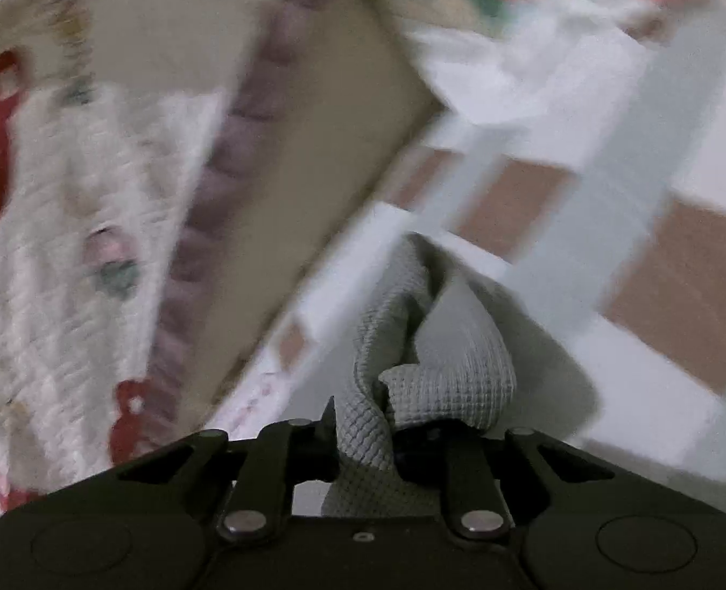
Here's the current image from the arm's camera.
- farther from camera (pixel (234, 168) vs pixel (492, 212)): pixel (234, 168)
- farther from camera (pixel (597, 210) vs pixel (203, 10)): pixel (203, 10)
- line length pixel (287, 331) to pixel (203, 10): 13.2 inches
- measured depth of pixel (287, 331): 15.1 inches
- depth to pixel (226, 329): 17.1 inches
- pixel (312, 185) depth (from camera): 15.8 inches
